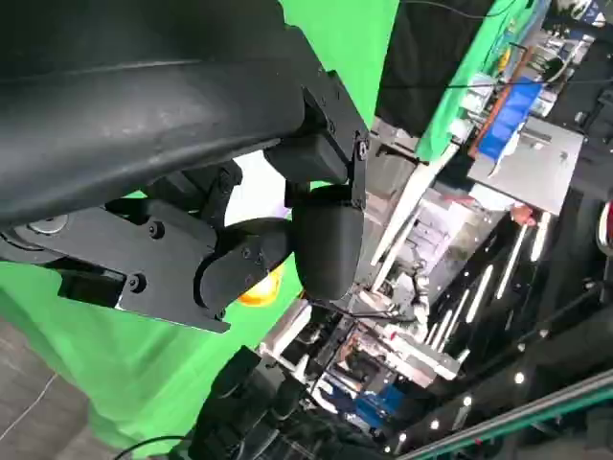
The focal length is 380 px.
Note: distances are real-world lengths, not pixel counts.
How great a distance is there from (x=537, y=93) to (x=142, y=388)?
116.1 centimetres

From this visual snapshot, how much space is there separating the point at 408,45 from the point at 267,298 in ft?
2.624

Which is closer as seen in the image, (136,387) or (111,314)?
(111,314)

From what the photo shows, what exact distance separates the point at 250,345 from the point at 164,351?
0.323m

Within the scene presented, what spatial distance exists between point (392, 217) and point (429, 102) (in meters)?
0.561

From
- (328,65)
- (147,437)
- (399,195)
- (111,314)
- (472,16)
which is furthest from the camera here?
(399,195)

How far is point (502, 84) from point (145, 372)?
107.9 centimetres

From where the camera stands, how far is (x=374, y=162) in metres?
1.394

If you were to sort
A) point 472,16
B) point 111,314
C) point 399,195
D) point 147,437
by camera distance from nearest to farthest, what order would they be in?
point 111,314 < point 147,437 < point 472,16 < point 399,195

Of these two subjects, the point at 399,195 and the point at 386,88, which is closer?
the point at 386,88

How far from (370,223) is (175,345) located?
1.292m

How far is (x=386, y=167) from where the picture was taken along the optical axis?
4.493 ft

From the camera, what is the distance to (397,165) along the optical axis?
1327 millimetres

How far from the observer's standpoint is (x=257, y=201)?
442 millimetres

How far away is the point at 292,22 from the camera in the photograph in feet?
1.086

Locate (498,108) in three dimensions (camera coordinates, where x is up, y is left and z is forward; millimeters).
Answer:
(359, -543, 1090)

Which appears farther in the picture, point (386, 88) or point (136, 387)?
point (386, 88)

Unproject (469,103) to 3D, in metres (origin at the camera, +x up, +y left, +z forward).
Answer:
(0.364, -0.449, 1.067)

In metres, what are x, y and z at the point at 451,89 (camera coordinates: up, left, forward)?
(0.388, -0.381, 1.023)

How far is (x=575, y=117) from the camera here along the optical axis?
7.215ft

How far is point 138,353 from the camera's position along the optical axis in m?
0.391

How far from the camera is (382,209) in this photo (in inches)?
61.03

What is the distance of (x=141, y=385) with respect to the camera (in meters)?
0.442
